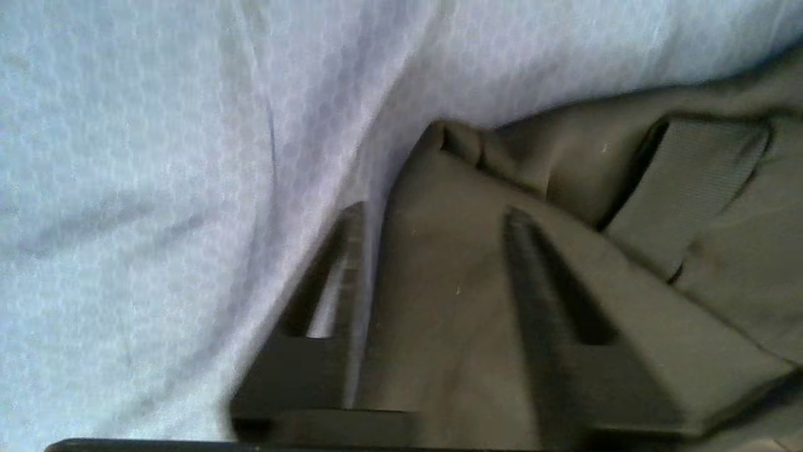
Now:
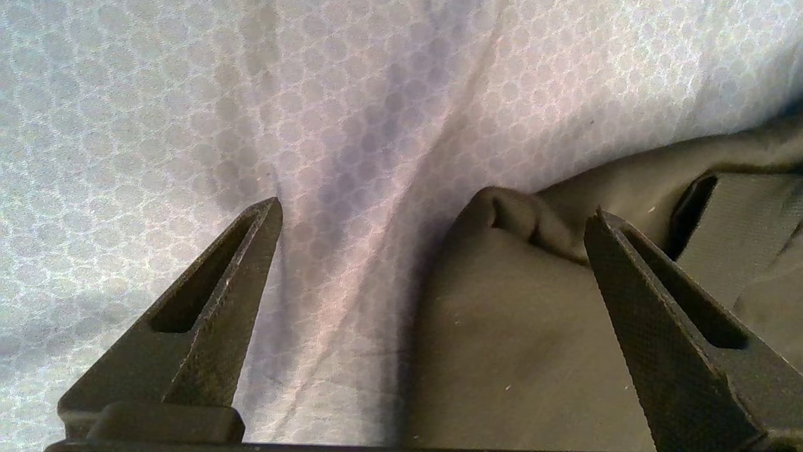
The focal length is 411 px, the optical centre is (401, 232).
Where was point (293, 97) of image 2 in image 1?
[281, 36]
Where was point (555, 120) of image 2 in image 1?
[516, 64]
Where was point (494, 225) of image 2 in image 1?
[442, 148]
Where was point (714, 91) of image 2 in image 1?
[687, 42]
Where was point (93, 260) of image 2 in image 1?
[128, 163]
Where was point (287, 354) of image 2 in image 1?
[276, 249]
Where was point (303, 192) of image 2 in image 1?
[290, 118]
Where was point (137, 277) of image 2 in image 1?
[161, 179]
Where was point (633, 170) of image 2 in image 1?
[588, 112]
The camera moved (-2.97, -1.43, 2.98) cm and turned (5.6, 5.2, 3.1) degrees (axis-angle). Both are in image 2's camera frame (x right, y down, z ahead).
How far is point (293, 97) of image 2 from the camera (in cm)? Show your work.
Same point in image 1: (281, 36)
Lens distortion: small
With the camera's turn undone = (281, 36) rotated by (-5.6, -5.2, -3.1) degrees = (236, 86)
Parallax in x = 236 − 293 = -57 px
Pixels from centre = 236 − 401 = -165 px
Depth = (focal length × move right − pixels from centre × move ahead) / parallax = (411 × (-2.97) − (-165) × 2.98) / (-57) = (-1220.67 − (-491.7)) / (-57) = -728.97 / (-57) = 12.8 cm
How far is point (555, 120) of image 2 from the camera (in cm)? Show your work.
Same point in image 1: (516, 64)
Lens distortion: small
With the camera's turn undone = (516, 64) rotated by (-5.6, -5.2, -3.1) degrees = (466, 107)
Parallax in x = 466 − 555 = -89 px
Pixels from centre = 466 − 401 = 65 px
Depth = (focal length × move right − pixels from centre × move ahead) / parallax = (411 × (-2.97) − 65 × 2.98) / (-89) = (-1220.67 − 193.7) / (-89) = -1414.37 / (-89) = 15.9 cm
